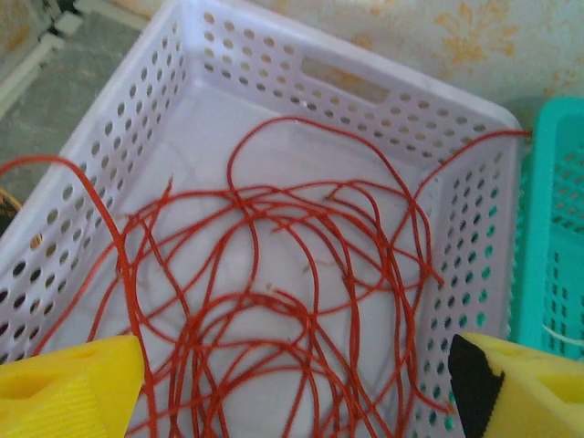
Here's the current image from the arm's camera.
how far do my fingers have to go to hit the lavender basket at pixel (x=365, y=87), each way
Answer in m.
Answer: 0.052 to the right / 0.046 up / 0.208 forward
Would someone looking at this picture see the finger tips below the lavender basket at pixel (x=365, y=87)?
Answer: yes
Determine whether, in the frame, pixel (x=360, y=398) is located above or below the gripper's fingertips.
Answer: below
